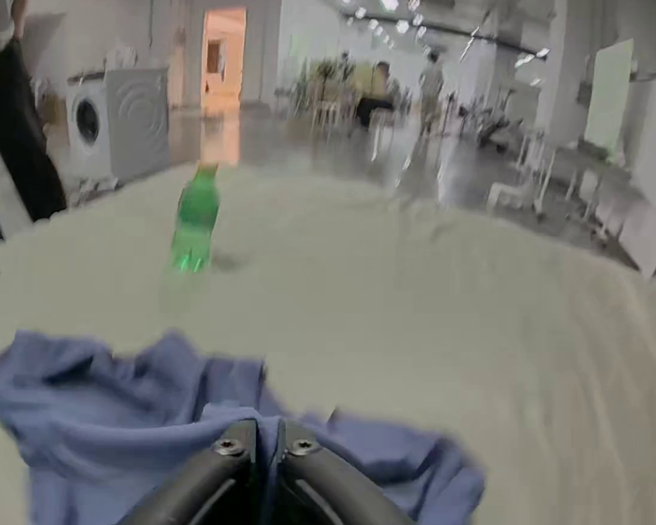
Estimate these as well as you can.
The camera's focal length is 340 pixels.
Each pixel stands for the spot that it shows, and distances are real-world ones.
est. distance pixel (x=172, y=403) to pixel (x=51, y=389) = 13 cm
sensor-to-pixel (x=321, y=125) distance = 504 cm
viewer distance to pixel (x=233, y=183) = 87 cm
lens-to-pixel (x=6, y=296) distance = 35 cm
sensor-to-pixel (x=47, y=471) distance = 17 cm
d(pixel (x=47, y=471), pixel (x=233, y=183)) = 80 cm
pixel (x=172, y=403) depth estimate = 27 cm
